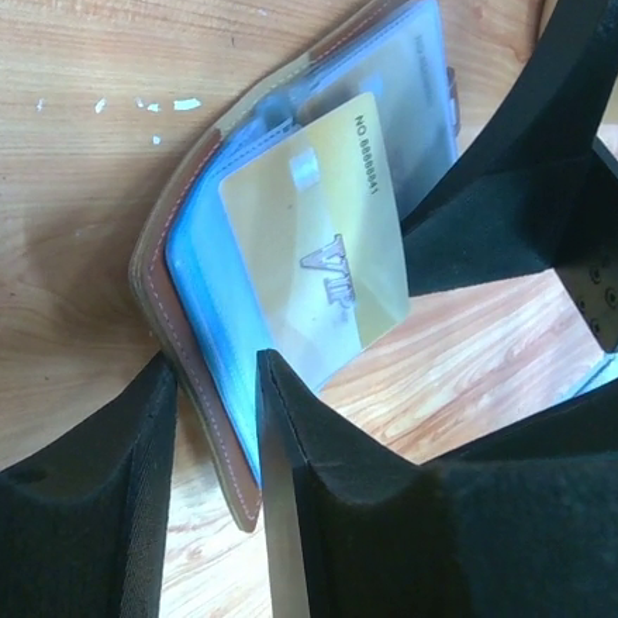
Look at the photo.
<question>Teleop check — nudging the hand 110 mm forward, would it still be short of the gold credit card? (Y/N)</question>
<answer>N</answer>
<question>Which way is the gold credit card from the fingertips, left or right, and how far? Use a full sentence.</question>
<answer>The lateral shift required before the jaws line up with the gold credit card is 23 mm right.</answer>
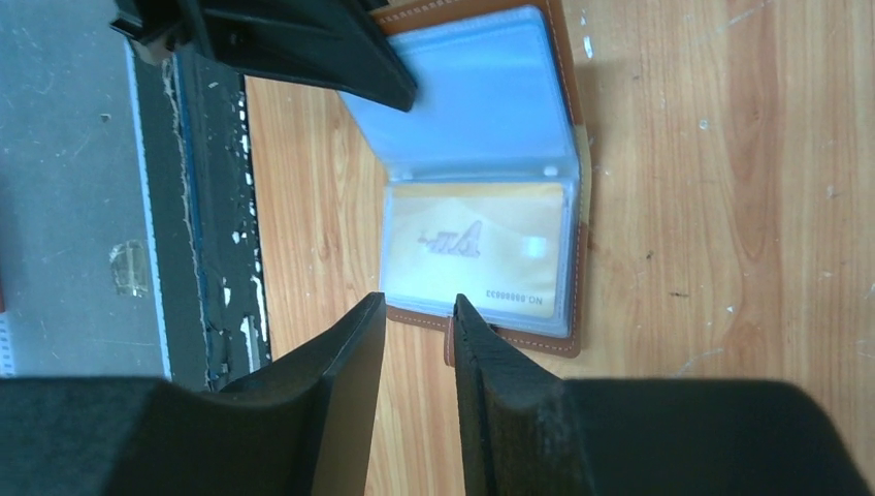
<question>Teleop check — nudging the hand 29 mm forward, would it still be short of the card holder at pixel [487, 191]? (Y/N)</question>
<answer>Y</answer>
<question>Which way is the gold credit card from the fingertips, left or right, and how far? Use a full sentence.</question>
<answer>The lateral shift required before the jaws line up with the gold credit card is 24 mm right.</answer>
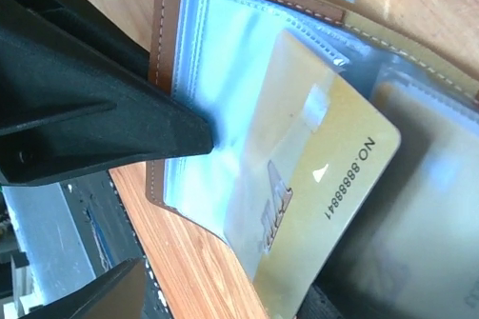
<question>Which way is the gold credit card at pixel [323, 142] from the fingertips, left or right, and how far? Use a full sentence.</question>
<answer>The lateral shift required before the jaws line up with the gold credit card at pixel [323, 142] is 29 mm right.</answer>
